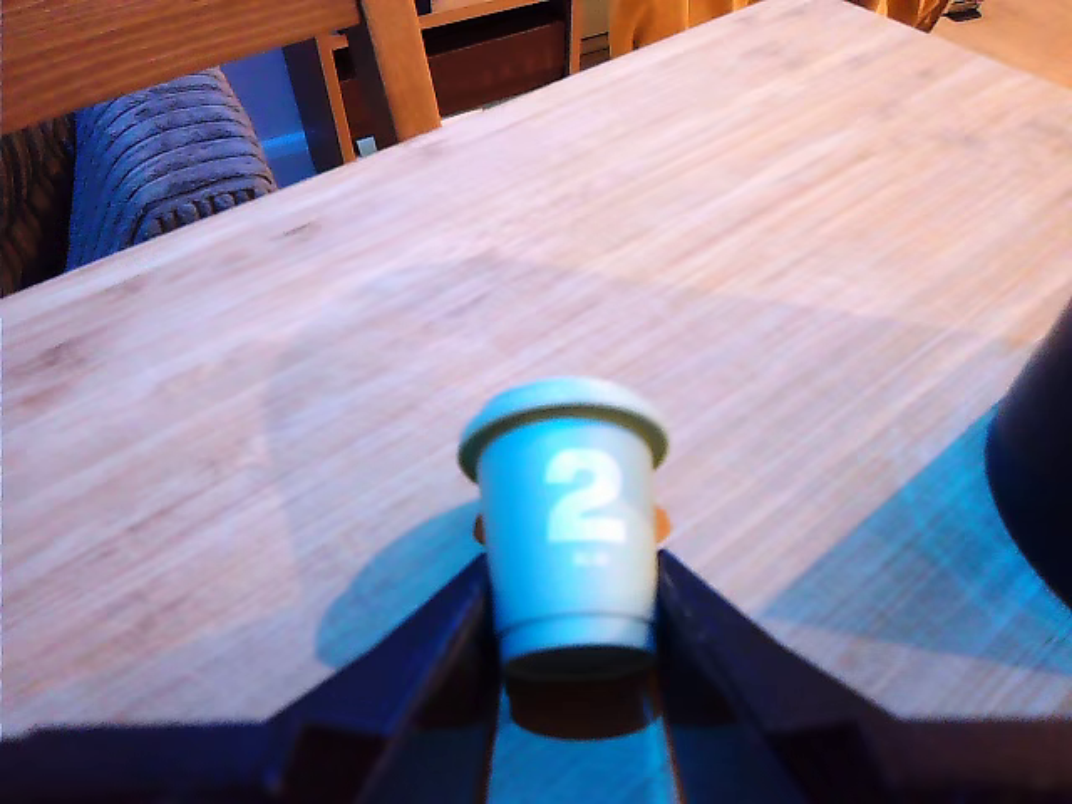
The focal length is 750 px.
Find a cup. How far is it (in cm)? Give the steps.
Position in the image: (563, 453)
Edge pixels: (563, 377), (563, 677)
Span in the image = 677 - 377 = 300 px
Real span ≈ 4.3 cm
Depth = focal length * real span / span in the image = 750 * 4.3 / 300 = 10.8 cm
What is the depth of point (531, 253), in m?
0.199
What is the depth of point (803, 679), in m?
0.084
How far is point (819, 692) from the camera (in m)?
0.081
